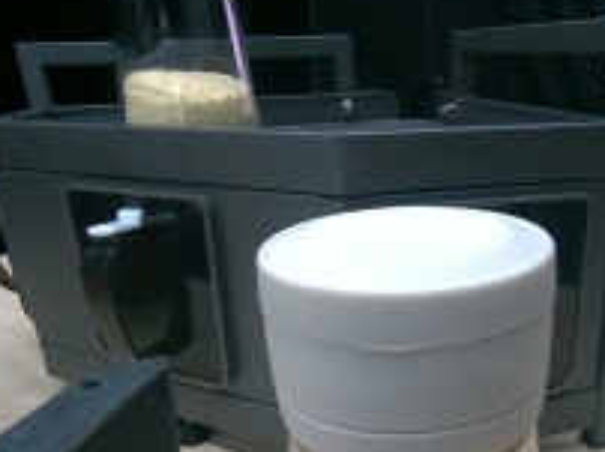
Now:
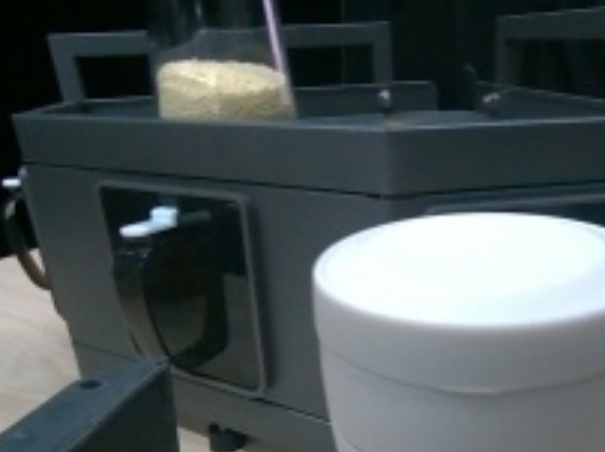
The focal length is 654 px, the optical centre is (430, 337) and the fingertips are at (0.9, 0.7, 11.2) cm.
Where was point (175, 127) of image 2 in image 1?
[139, 132]
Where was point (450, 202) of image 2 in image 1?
[398, 201]
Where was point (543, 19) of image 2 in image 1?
[497, 31]
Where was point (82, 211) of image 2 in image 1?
[50, 213]
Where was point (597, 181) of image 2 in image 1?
[537, 183]
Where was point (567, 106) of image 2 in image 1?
[514, 114]
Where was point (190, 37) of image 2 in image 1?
[155, 47]
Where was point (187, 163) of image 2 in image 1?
[151, 166]
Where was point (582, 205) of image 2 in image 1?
[524, 204]
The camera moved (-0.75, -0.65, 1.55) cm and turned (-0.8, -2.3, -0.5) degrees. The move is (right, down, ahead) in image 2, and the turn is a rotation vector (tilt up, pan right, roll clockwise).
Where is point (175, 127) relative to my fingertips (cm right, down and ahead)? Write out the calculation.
In image 1: (139, 132)
Lens distortion: small
Corrected for the turn = (139, 132) rotated by (0.8, 2.3, 0.5) degrees = (171, 123)
Shift in x = 171 - 175 = -4 px, too small to triangulate
Depth ≈ 23.3 cm
Right of the camera = (x - centre x) * depth / focal length = (175 - 430) * 23.3 / 654 = -9.1 cm
Down from the camera = (y - centre y) * depth / focal length = (127 - 337) * 23.3 / 654 = -7.5 cm
Offset = (right, down, depth) - fingertips = (-9.1, -7.5, 23.3) - (0.9, 0.7, 11.2) = (-10.0, -8.2, 12.1) cm
If I closed now, would that point be between the fingertips? no
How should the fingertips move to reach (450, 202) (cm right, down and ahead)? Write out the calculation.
In image 1: (398, 201)
Lens distortion: small
Corrected for the turn = (398, 201) rotated by (0.8, 2.3, 0.5) degrees = (425, 191)
Shift in x = 425 - 450 = -25 px
Pixels from centre = 425 - 430 = -5 px
Depth = (focal length * move right - pixels from centre * move ahead) / shift = (654 * (-0.75) - (-5) * 1.55) / (-25) = (-490.5 - (-7.75)) / (-25) = -482.75 / (-25) = 19.3 cm
Right of the camera = (x - centre x) * depth / focal length = (450 - 430) * 19.3 / 654 = 0.6 cm
Down from the camera = (y - centre y) * depth / focal length = (202 - 337) * 19.3 / 654 = -4.0 cm
Offset = (right, down, depth) - fingertips = (0.6, -4.0, 19.3) - (0.9, 0.7, 11.2) = (-0.3, -4.7, 8.1) cm
If I closed now, would that point be between the fingertips? no
